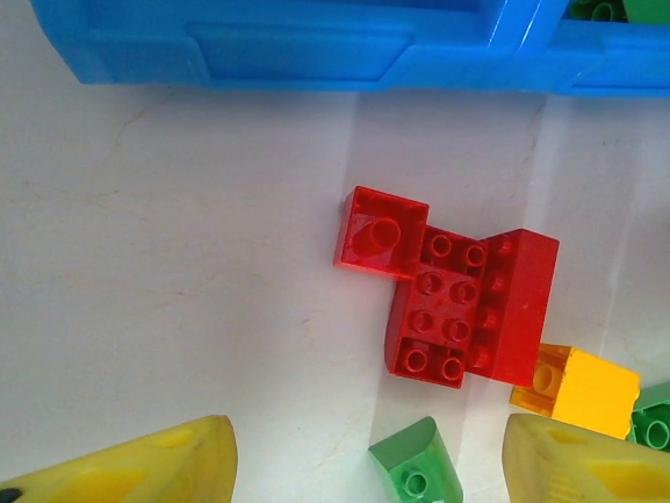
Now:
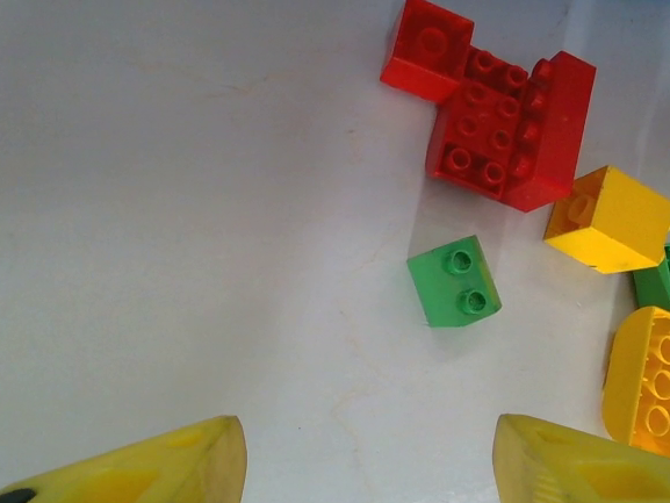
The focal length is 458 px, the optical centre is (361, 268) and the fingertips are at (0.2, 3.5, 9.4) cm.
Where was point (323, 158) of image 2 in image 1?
[277, 355]
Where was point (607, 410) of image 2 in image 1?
out of view
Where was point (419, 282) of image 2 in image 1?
[382, 472]
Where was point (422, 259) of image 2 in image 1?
[384, 448]
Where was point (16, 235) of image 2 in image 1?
out of view
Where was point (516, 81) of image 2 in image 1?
[474, 262]
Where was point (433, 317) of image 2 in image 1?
out of view
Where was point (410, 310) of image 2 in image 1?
[374, 498]
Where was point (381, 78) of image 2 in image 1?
[334, 263]
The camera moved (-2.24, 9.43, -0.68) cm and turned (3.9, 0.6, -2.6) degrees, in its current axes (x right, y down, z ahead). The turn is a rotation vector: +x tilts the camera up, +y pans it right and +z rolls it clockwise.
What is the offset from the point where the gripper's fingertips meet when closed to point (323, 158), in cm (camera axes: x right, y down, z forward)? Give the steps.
In image 1: (277, 355)
Lens distortion: small
Corrected for the turn = (277, 355) rotated by (-3.9, -0.6, 2.6) degrees = (266, 384)
Parallax in y = 384 - 158 = 226 px
Pixels from centre = 384 - 268 = 116 px
Depth = (focal length * move down - pixels from centre * move ahead) / parallax = (458 * 9.43 - 116 * (-0.68)) / 226 = (4318.94 - (-78.88)) / 226 = 4397.82 / 226 = 19.5 cm
Right of the camera = (x - centre x) * depth / focal length = (323 - 361) * 19.5 / 458 = -1.6 cm
Down from the camera = (y - centre y) * depth / focal length = (158 - 268) * 19.5 / 458 = -4.7 cm
From the fingertips = (right, down, depth) - fingertips = (-1.6, -4.7, 19.5) - (0.2, 3.5, 9.4) = (-1.8, -8.2, 10.1) cm
Between the fingers? no
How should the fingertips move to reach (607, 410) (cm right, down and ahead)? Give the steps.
In image 1: out of view, so can't triangulate
Depth: about 20.6 cm
Right of the camera = (x - centre x) * depth / focal length = (607 - 361) * 20.6 / 458 = 11.1 cm
Down from the camera = (y - centre y) * depth / focal length = (410 - 268) * 20.6 / 458 = 6.4 cm
From the fingertips = (right, down, depth) - fingertips = (11.1, 6.4, 20.6) - (0.2, 3.5, 9.4) = (10.9, 2.9, 11.2) cm
Between the fingers? no
